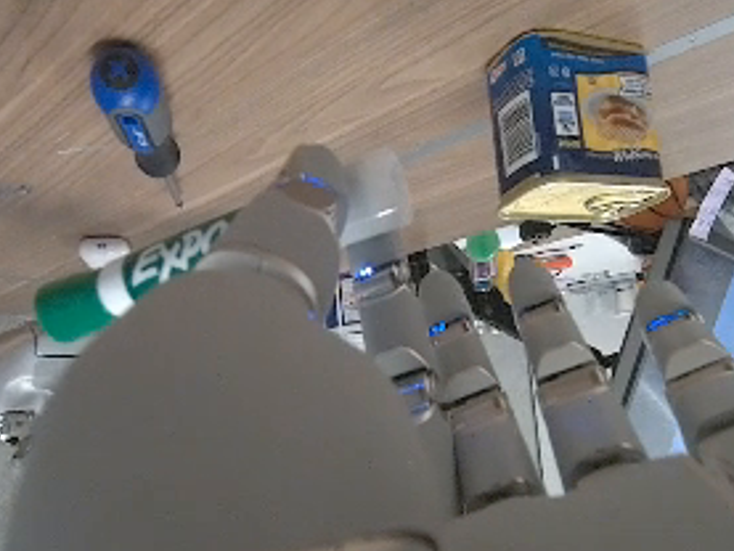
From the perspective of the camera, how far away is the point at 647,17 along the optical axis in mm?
340

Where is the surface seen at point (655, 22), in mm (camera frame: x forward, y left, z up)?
(345, -162, 128)

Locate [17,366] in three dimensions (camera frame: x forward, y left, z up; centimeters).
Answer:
(41.2, 24.7, -6.1)

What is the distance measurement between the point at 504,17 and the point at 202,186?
282mm

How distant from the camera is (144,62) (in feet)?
1.009

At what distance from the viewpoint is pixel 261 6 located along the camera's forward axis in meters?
0.296

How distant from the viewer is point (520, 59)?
1.116ft

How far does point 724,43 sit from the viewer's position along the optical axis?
1.232 feet

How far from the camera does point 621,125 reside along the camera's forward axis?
13.62 inches

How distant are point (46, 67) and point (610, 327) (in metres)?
2.328

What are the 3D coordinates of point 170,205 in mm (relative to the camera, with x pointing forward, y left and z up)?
(533, 174, 55)

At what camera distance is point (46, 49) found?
310mm

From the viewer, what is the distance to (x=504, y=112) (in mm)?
349

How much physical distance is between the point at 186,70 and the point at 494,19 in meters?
0.169

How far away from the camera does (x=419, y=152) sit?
484 mm
